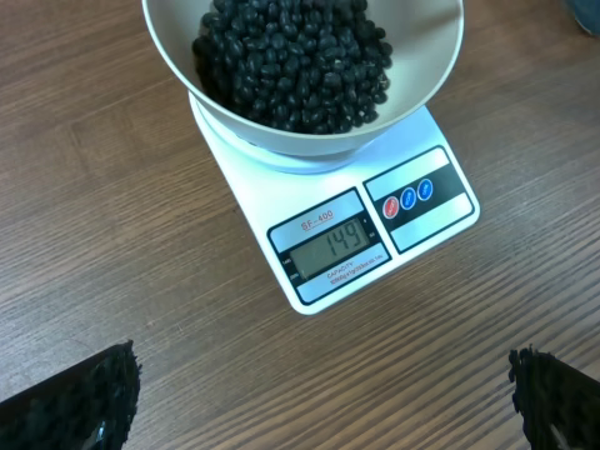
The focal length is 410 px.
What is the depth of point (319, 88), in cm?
25.0
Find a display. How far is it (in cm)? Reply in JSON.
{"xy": [344, 239], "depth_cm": 27.2}
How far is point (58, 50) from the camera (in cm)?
29.0
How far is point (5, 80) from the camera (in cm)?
27.9
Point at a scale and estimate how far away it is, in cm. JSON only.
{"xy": [350, 211], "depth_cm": 27.4}
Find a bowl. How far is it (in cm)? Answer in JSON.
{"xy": [423, 23], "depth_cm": 25.5}
